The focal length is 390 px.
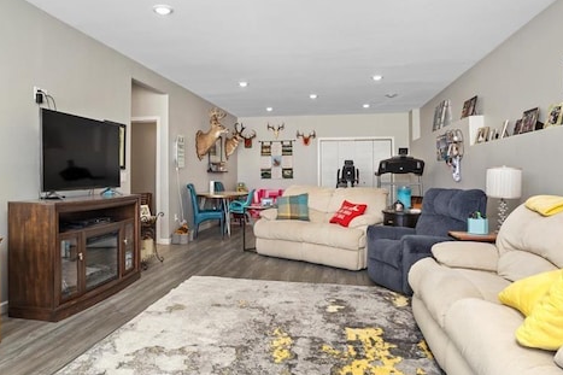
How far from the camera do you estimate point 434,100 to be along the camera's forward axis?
715 cm

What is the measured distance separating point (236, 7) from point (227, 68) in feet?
6.08

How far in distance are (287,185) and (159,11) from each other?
630cm

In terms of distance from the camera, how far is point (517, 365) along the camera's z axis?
48.8 inches

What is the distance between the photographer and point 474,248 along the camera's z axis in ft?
8.91

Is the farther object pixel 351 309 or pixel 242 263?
pixel 242 263

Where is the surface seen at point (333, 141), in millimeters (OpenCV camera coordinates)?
(1201, -1078, 9184)

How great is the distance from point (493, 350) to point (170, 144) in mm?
5193

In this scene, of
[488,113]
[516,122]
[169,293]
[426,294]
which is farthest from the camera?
[488,113]

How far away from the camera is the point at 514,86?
4.12 meters

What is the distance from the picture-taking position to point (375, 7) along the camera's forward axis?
3.37 meters

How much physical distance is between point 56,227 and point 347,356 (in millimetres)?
2217

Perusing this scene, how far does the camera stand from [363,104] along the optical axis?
7828 mm

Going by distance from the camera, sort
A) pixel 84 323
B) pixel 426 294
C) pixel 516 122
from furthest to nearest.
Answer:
pixel 516 122 > pixel 84 323 > pixel 426 294

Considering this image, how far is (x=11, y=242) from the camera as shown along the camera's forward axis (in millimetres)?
2817

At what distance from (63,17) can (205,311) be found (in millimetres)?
2883

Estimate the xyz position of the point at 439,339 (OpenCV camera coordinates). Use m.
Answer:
(0.80, 0.78, 2.01)

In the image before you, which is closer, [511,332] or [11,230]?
[511,332]

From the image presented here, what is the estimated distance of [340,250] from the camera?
14.6 ft

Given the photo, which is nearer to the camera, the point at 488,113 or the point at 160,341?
the point at 160,341

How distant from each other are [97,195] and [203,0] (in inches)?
86.3

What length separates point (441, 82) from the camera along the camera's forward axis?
6.11 m

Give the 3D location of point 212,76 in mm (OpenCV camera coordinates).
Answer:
(-1000, -1595, 5506)
